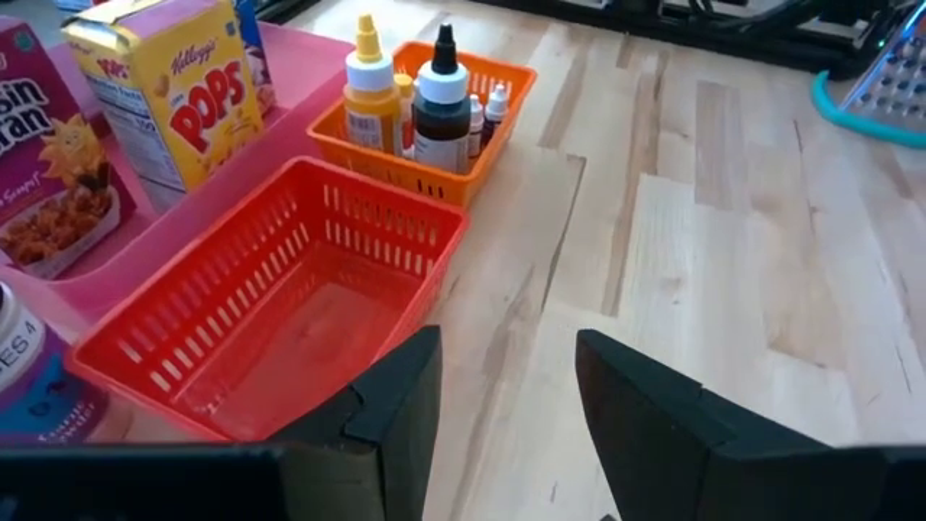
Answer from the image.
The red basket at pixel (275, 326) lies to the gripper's left.
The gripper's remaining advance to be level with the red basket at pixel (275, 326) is 13.7 cm.
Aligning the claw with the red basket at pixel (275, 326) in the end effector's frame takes 11.8 cm to the left and 6.6 cm down.
